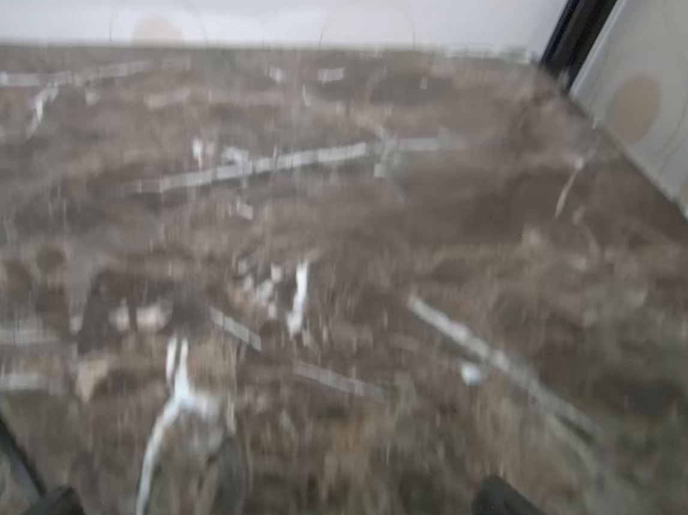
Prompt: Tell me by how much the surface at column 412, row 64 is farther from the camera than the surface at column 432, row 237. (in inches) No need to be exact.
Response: The depth gap between the surface at column 432, row 237 and the farther surface at column 412, row 64 is 6 in.

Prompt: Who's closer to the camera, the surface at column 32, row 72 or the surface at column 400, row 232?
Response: Comparing the surface at column 32, row 72 with the surface at column 400, row 232, the nearer to the camera is the surface at column 400, row 232.

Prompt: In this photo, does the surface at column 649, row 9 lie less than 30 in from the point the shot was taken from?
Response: Yes.

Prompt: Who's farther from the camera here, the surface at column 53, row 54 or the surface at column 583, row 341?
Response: Between the surface at column 53, row 54 and the surface at column 583, row 341, the object deeper in the scene is the surface at column 53, row 54.

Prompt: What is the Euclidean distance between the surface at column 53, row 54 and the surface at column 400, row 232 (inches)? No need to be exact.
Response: The segment joining the surface at column 53, row 54 and the surface at column 400, row 232 has a length of 14 in.

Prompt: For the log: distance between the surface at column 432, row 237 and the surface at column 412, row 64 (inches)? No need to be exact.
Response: The surface at column 412, row 64 lies at a distance from the surface at column 432, row 237 of about 9 in.

